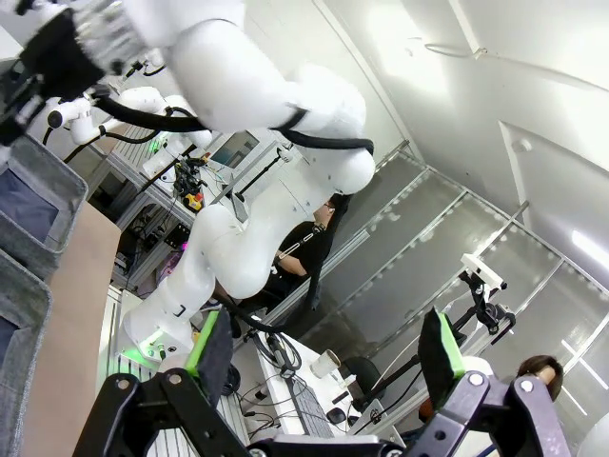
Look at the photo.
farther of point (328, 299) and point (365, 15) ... point (328, 299)
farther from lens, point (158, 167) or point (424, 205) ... point (424, 205)
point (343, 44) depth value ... 3.10 m
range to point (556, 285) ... 2.06 m
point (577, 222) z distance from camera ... 1.88 m
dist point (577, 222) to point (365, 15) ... 2.37 m
